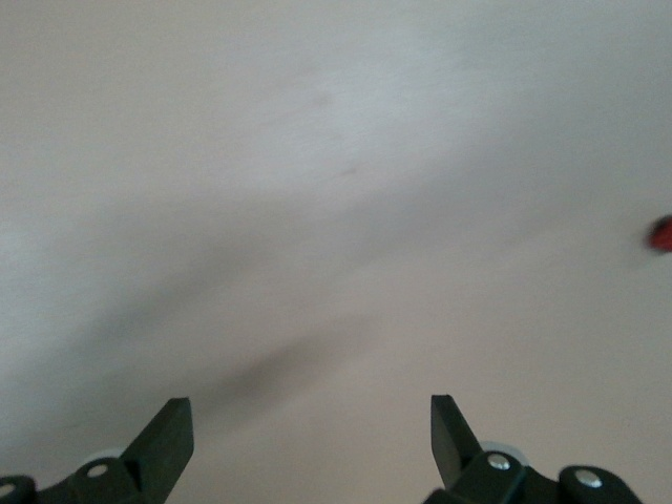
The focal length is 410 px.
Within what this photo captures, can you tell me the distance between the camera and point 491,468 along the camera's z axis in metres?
0.100

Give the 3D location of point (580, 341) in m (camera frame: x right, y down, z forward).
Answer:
(0.196, 0.072, 0.327)

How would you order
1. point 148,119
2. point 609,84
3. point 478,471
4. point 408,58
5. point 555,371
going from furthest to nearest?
point 555,371
point 609,84
point 408,58
point 148,119
point 478,471

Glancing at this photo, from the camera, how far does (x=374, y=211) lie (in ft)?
0.909

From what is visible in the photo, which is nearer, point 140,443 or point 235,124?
point 140,443

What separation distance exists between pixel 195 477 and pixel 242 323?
118 millimetres

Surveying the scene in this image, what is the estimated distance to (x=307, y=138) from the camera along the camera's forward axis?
0.854 feet

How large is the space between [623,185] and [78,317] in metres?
0.398

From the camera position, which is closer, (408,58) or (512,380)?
(408,58)

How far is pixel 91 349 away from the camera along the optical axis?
0.848 feet

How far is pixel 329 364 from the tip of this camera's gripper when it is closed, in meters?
0.129

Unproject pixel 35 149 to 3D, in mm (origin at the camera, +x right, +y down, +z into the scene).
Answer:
(-176, -60, 233)

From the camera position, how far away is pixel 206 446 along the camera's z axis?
284 mm

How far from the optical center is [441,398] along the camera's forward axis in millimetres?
142

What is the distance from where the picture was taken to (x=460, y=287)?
0.299 m

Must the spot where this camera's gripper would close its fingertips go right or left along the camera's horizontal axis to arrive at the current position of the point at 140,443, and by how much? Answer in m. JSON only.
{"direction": "left", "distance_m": 0.047}

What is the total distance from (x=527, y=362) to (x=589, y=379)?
0.207 feet

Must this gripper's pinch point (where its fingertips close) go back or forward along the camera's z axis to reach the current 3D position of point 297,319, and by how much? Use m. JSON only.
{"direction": "forward", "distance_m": 0.117}

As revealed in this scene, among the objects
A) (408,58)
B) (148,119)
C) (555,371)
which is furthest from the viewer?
(555,371)

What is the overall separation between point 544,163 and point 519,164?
2.1cm

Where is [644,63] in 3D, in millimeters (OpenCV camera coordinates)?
(223, -139, 294)

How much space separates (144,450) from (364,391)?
20.5 cm

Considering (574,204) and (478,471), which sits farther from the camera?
(574,204)

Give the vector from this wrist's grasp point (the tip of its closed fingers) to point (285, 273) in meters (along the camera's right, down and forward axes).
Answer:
(-0.025, -0.046, 0.110)

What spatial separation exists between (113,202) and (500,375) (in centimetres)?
30.2

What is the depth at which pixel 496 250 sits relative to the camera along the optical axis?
29.9cm

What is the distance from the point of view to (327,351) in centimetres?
28.8
